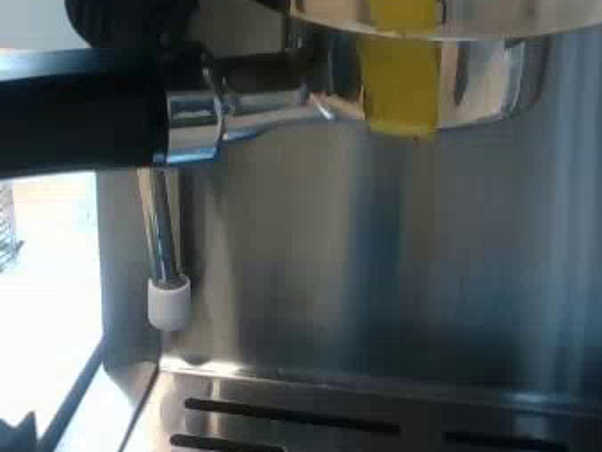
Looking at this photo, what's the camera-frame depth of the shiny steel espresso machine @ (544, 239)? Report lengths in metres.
0.308 m or so.
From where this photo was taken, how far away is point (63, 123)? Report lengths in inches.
About 8.7 in.
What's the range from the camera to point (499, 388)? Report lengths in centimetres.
I'd estimate 33.4 cm.
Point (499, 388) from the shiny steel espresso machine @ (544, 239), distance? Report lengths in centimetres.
That's roughly 5.4 cm.
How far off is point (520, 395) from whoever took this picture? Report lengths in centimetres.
Maybe 33.3 cm.
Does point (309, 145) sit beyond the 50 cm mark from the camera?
no
